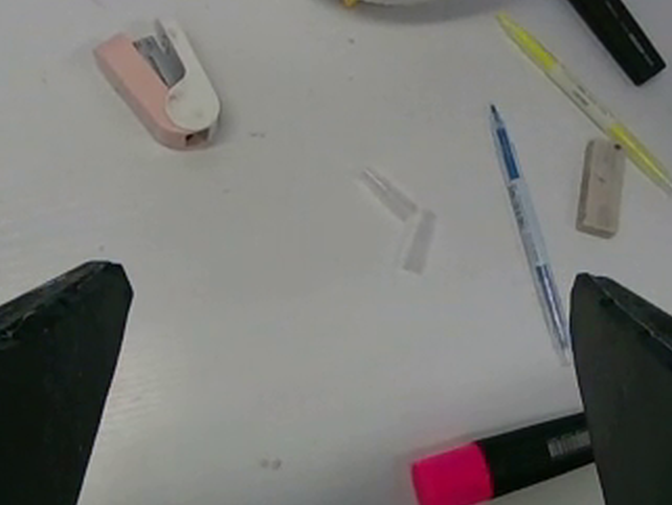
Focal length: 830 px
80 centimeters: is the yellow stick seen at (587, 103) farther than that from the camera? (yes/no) no
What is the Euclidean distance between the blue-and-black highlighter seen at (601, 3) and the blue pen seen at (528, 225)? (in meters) 0.146 meters
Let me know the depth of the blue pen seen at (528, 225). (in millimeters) About 436 millimeters from the camera.
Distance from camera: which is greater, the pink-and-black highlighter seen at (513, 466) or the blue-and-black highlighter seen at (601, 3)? The blue-and-black highlighter is further.
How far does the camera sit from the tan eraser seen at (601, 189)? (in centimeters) I'd say 44.5 centimeters.
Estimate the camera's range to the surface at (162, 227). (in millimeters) Looks like 398 millimeters.
